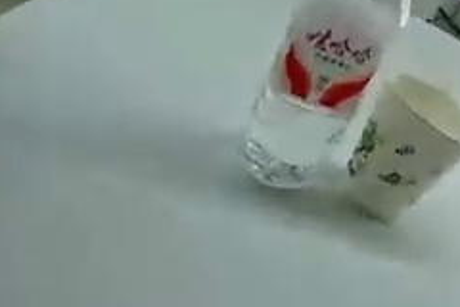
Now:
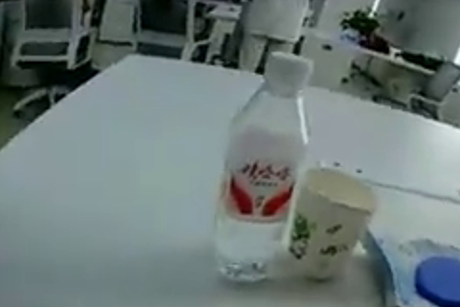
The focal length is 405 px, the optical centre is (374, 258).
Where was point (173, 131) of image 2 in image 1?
[238, 10]
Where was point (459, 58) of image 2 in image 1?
out of view
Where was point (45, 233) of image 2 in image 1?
[52, 86]
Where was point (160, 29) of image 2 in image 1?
out of view
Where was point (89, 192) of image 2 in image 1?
[119, 51]
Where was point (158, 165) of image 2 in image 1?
[209, 39]
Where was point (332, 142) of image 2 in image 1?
[412, 65]
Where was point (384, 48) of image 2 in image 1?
out of view
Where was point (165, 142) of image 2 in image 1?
[226, 19]
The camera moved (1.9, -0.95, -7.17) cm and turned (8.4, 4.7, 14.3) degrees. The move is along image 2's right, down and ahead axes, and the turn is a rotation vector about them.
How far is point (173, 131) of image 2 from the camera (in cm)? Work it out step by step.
Same point in image 1: (238, 10)
Lens distortion: too large to triangulate
Depth ~ 50.7 cm
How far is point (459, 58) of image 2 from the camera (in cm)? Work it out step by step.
Same point in image 1: out of view, so can't triangulate
Depth ~ 445.0 cm
